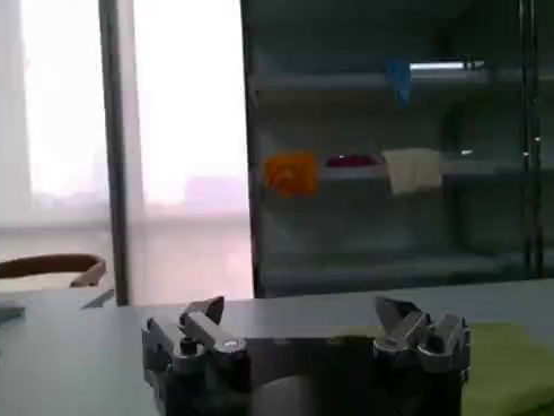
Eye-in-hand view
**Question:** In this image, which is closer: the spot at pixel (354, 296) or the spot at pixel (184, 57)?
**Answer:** The spot at pixel (354, 296)

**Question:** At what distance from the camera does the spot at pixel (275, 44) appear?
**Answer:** 1.71 m

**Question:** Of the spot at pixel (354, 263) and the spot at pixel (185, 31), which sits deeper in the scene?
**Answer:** The spot at pixel (185, 31)

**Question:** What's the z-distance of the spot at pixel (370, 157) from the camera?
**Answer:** 1.45 m

